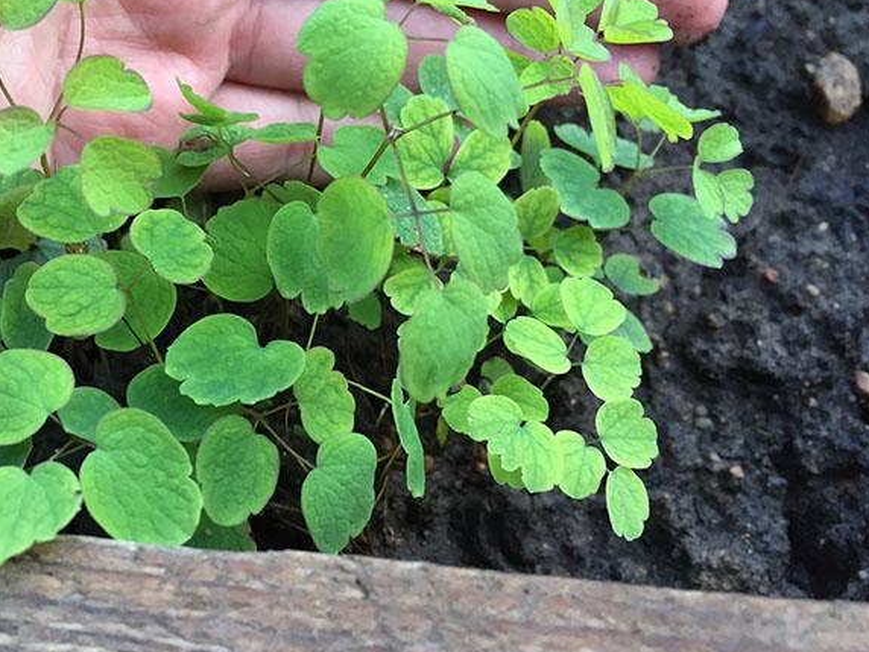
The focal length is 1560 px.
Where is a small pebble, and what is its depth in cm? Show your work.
Pixel: (836, 87)
Endpoints: (830, 53), (842, 123)
Size in pixels = sqrt((842 - 830)**2 + (123 - 53)**2) = 71 px
Physical size ~ 1.6 cm
Depth = focal length * physical size / size in pixels = 1560 * 1.6 / 71 = 35.2 cm
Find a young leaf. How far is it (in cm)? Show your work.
Pixel: (231, 362)
Endpoints: (164, 356), (303, 370)
Size in pixels = sqrt((303 - 164)**2 + (370 - 356)**2) = 140 px
Physical size ~ 2.1 cm
Depth = focal length * physical size / size in pixels = 1560 * 2.1 / 140 = 23.4 cm
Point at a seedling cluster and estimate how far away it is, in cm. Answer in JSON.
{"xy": [298, 254], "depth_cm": 24.2}
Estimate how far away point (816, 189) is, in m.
0.334
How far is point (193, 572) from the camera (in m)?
0.209
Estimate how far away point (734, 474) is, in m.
0.293
